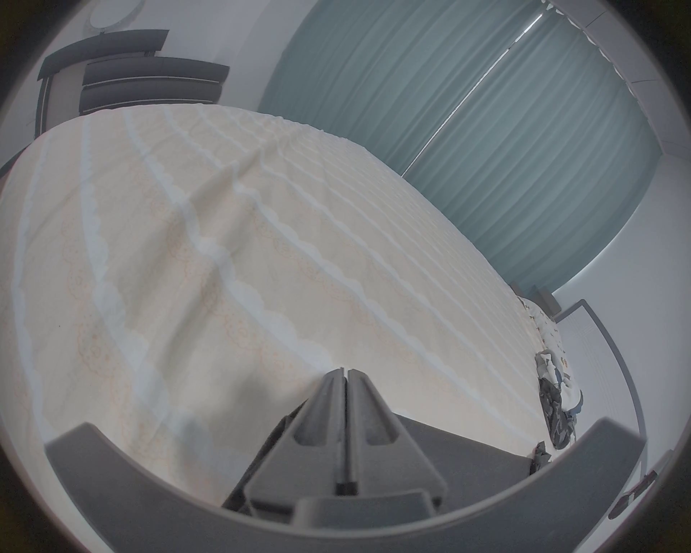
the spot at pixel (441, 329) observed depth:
218 mm
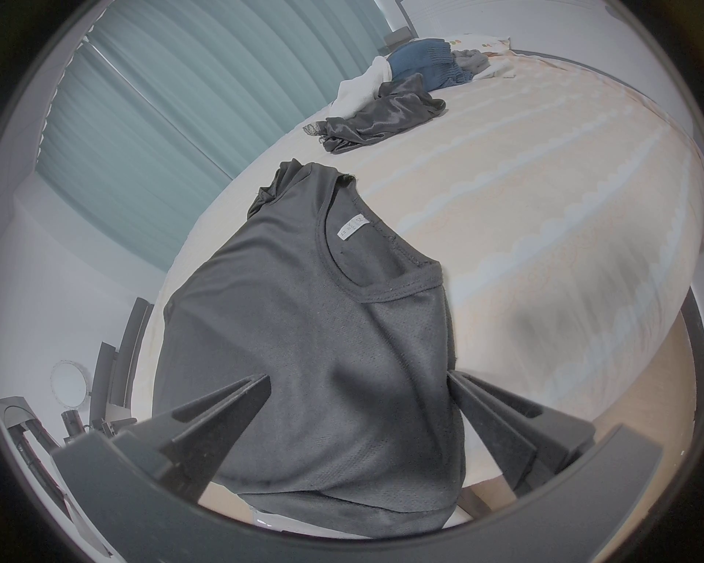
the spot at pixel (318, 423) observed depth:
108 mm
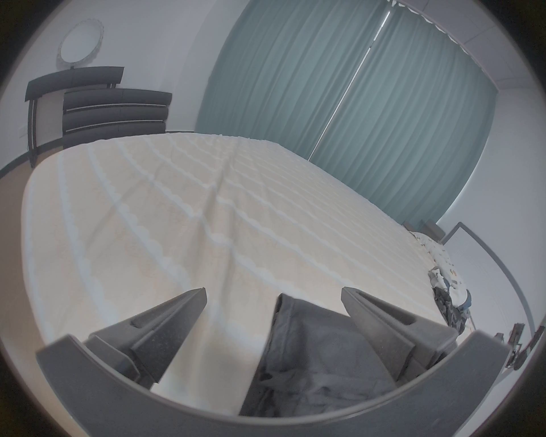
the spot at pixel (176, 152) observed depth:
337 mm
